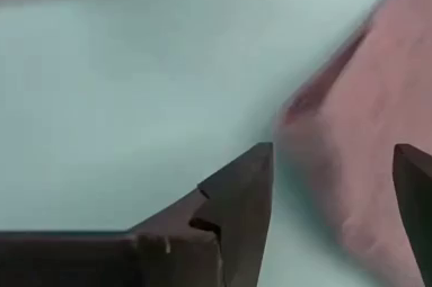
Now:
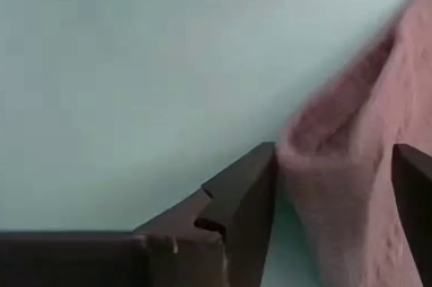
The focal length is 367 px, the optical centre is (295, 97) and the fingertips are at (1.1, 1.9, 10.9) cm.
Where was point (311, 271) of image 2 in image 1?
[314, 220]
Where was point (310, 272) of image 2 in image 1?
[313, 221]
